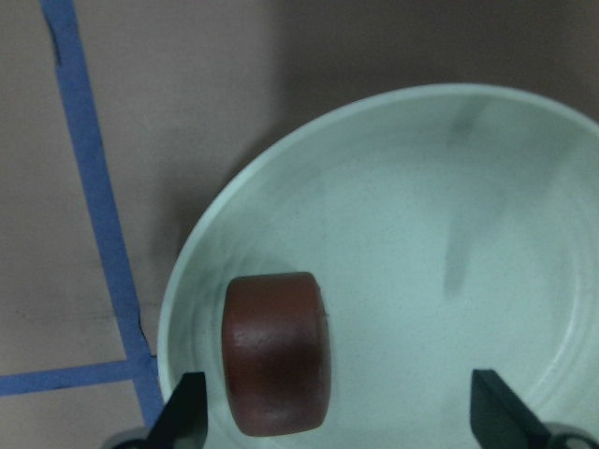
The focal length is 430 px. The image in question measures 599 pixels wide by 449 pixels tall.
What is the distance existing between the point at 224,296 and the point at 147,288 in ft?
0.101

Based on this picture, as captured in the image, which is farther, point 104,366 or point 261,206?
point 104,366

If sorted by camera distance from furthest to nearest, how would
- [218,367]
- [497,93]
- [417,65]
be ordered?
1. [218,367]
2. [417,65]
3. [497,93]

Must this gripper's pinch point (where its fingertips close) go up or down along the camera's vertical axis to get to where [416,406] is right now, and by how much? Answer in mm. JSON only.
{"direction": "down", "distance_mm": 26}

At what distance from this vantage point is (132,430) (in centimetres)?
19.3

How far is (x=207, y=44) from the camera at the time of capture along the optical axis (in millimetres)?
144

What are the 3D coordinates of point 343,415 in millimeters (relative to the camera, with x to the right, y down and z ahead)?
(18, 88, 198)

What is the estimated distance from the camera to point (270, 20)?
0.472ft

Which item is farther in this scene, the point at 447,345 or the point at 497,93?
the point at 447,345

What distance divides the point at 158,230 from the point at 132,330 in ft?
0.149

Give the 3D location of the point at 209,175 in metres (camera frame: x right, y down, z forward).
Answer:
(-0.035, -0.018, 0.158)

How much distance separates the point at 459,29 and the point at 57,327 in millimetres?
189

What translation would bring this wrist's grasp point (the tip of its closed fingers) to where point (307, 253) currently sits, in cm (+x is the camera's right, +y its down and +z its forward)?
(-1.0, -4.7, 0.8)

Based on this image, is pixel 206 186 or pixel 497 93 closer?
pixel 497 93

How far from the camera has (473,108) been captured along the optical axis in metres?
0.141

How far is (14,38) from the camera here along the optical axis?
138mm

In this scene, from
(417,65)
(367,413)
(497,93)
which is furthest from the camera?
(367,413)

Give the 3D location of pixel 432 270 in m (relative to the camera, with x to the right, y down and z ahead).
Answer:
(0.053, 0.019, 0.177)

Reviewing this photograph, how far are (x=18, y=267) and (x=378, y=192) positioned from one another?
13.9cm

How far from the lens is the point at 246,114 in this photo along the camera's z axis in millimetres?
153

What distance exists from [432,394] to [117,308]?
14.3 centimetres

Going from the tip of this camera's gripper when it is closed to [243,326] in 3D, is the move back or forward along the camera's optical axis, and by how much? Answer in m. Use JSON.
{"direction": "back", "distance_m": 0.020}

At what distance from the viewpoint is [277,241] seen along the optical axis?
16.5cm

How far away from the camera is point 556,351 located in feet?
0.632

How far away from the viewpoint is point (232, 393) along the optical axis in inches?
5.57

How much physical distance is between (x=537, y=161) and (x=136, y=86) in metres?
0.145

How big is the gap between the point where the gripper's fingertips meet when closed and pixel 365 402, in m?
0.046
